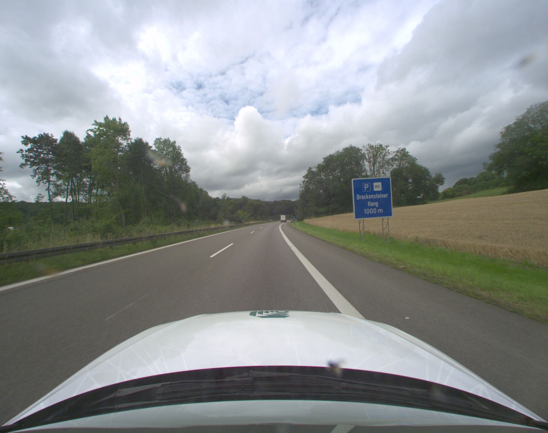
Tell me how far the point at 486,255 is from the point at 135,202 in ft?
133

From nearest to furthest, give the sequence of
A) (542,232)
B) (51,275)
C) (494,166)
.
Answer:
(51,275) → (542,232) → (494,166)

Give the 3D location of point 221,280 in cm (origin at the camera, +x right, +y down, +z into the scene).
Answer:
(-136, 162, 615)

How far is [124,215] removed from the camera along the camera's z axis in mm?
35253

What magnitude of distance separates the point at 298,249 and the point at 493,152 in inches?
3037

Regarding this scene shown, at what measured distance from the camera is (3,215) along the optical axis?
26.0 metres

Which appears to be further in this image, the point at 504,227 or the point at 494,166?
the point at 494,166

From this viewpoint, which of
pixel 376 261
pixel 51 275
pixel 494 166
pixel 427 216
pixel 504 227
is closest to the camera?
pixel 51 275

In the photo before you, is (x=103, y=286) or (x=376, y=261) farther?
(x=376, y=261)

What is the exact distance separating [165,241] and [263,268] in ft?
35.4

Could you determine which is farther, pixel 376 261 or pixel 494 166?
pixel 494 166

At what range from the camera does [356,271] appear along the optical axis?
23.6 ft

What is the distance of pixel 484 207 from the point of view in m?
30.5

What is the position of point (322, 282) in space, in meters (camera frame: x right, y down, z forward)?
(1.16, 1.59, 5.92)

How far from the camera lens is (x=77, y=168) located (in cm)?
4783

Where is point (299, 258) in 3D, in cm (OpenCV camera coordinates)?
(101, 166, 963)

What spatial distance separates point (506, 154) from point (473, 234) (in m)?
61.8

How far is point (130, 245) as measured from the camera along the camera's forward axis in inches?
502

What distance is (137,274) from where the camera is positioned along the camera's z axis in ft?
22.5

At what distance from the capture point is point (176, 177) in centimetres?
5937

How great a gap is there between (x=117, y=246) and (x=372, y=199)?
16.7m

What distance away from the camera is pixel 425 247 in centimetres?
1433

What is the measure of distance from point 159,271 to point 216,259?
2.48 meters
